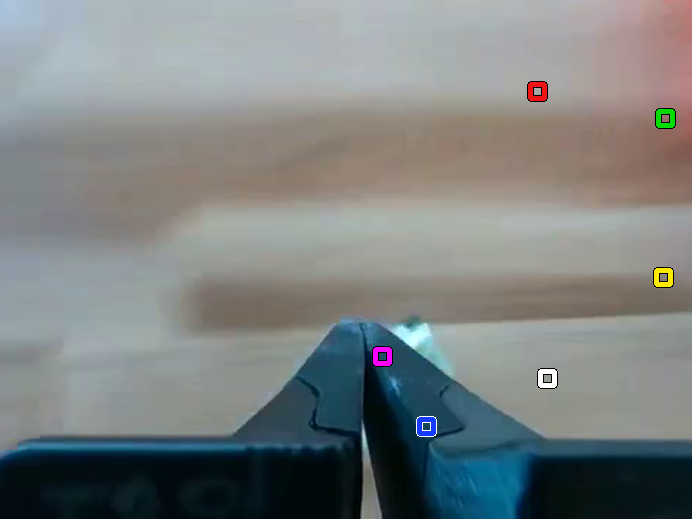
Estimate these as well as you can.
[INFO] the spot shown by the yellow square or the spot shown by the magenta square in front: the spot shown by the magenta square
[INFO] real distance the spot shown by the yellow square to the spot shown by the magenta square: 5.6 inches
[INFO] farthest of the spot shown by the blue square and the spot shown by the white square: the spot shown by the white square
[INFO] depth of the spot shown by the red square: 6.7 inches
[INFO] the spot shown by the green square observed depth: 7.1 inches
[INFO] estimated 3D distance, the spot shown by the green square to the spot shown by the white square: 4.2 inches
